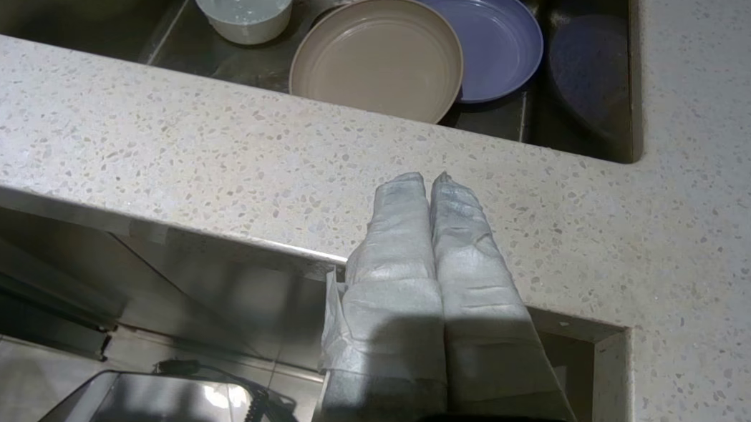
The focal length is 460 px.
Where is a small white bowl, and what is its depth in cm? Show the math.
Location: (250, 22)
Opposite edges: (196, 2), (292, 2)
Apparent size = 292 - 196 = 96 px
True size ≈ 11.1 cm
Depth = focal length · true size / apparent size = 460 · 11.1 / 96 = 53.2 cm
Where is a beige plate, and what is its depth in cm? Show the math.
Location: (376, 61)
Opposite edges: (305, 37), (463, 70)
Apparent size = √((463 - 305)² + (70 - 37)²) = 161 px
True size ≈ 18.4 cm
Depth = focal length · true size / apparent size = 460 · 18.4 / 161 = 52.6 cm
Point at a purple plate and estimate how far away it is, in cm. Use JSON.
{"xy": [491, 20], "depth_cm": 56.8}
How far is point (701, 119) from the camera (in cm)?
27.9
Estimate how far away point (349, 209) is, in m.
0.244
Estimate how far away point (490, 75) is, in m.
0.534
